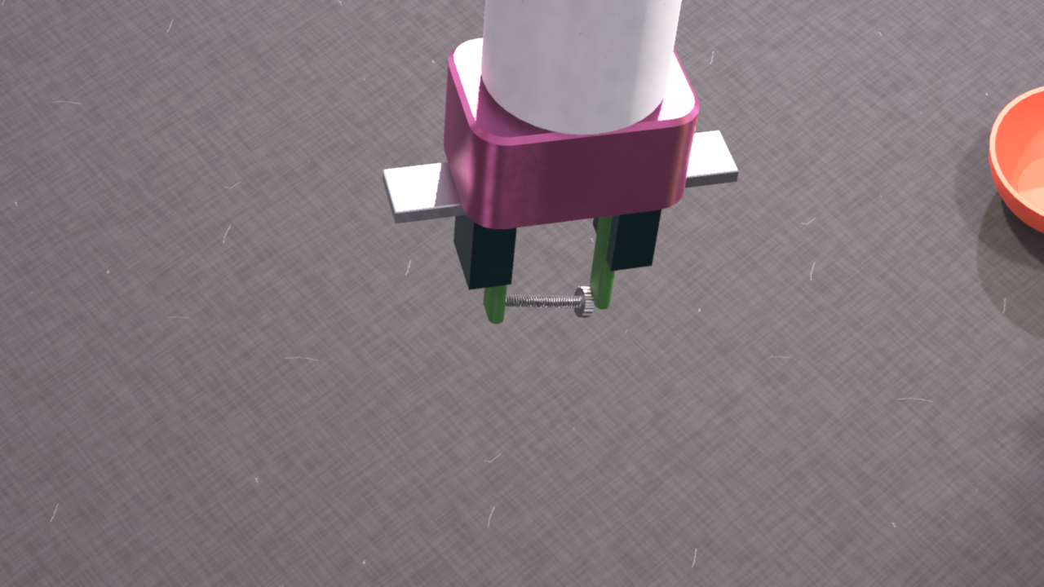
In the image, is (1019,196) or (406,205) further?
(1019,196)

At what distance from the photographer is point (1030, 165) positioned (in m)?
1.199

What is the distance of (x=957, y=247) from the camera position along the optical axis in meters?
1.171

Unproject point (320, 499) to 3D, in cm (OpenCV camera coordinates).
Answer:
(-11.4, 11.6, 108.0)

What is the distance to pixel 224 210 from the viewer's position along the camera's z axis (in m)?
1.190

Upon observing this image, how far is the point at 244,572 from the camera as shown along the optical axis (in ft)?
3.465

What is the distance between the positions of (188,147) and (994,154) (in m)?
0.502

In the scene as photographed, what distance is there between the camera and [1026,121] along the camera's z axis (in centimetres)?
119.2

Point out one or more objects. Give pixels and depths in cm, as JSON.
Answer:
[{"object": "bolt", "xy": [576, 302], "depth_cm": 73.3}]

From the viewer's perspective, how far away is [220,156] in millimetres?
1212

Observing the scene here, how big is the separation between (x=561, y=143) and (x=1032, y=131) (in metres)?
0.645

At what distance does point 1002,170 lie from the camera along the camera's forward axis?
118.3 cm

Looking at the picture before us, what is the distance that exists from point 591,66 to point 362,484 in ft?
1.722

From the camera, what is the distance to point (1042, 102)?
1188mm

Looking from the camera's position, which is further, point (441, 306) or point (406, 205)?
point (441, 306)

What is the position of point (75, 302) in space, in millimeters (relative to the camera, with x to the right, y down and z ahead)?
(-269, 6, 1153)

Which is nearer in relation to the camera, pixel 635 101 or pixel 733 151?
pixel 635 101

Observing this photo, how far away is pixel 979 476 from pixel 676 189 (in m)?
0.489
